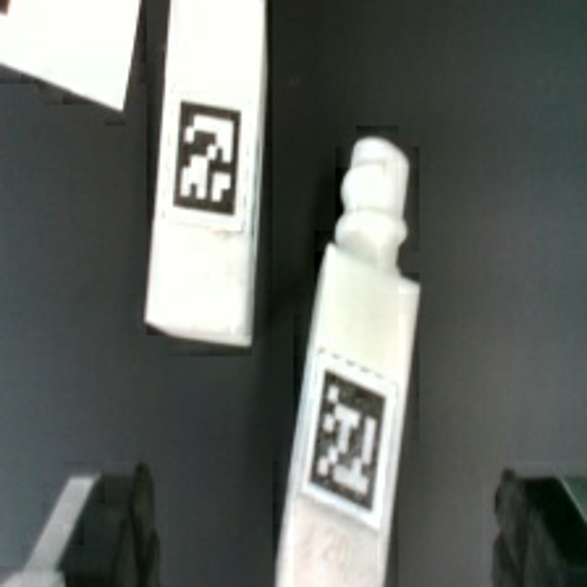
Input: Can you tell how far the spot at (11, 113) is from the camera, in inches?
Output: roughly 6.4 in
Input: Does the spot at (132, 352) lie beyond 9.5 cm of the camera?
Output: yes
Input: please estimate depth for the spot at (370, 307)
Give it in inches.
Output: roughly 5.2 in
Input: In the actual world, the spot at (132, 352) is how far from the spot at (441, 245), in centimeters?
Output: roughly 12.2 cm
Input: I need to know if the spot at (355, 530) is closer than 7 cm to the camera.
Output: no
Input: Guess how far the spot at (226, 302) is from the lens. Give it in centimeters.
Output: roughly 12.9 cm
